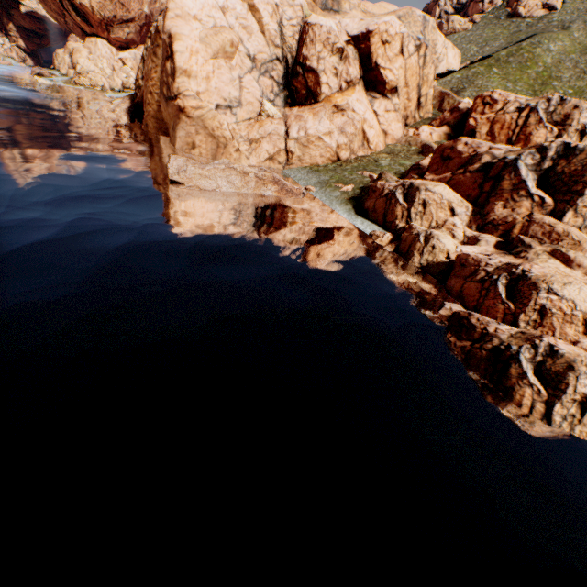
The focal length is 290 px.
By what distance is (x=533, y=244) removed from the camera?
18.5m

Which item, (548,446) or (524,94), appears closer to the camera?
(548,446)

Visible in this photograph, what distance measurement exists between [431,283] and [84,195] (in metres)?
23.6

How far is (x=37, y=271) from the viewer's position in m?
12.3

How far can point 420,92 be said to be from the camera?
162 ft

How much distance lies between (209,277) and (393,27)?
5027 centimetres

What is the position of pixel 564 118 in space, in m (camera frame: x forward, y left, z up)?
(37.47, -34.60, 22.31)

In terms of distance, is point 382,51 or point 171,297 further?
point 382,51

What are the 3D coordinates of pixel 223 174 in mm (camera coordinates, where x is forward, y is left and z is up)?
(26281, 6283, 10636)

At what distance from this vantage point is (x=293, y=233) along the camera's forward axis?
2142cm

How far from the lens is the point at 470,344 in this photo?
13211mm

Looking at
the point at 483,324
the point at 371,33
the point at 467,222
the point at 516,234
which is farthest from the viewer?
the point at 371,33

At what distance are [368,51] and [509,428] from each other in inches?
2013

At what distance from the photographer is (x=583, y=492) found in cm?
878

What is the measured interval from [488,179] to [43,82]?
3638 inches

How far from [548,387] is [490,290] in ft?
20.0

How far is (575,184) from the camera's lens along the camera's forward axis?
62.7 feet

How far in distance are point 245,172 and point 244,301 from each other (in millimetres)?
18039

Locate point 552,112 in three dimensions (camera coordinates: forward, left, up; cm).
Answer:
(3856, -3404, 2380)

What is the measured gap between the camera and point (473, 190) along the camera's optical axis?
910 inches

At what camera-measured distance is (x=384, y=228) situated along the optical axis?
25.0m

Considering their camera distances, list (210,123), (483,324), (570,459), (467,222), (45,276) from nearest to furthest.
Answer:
(570,459) → (45,276) → (483,324) → (467,222) → (210,123)

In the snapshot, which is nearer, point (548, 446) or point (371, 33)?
point (548, 446)
